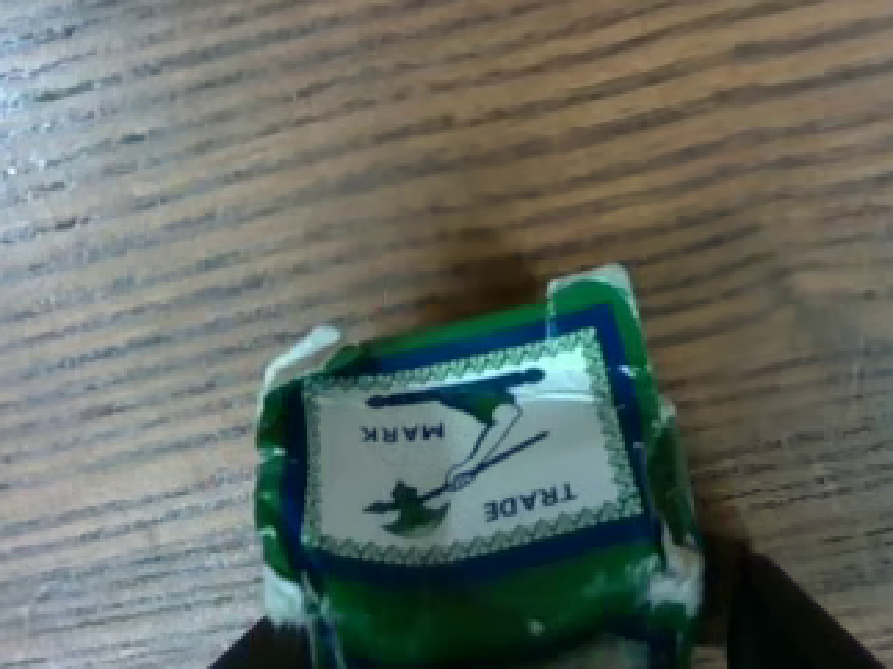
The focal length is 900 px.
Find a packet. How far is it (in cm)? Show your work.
Location: (482, 534)
Edge pixels: (263, 552), (692, 510)
Span in pixels = sqrt((692 - 263)**2 + (552 - 510)**2) = 431 px
True span ~ 3.3 cm
Distance from the camera = focal length * true span / span in pixels = 900 * 3.3 / 431 = 6.9 cm
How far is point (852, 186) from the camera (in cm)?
8.4
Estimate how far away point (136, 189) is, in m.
0.09
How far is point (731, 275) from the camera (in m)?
0.09
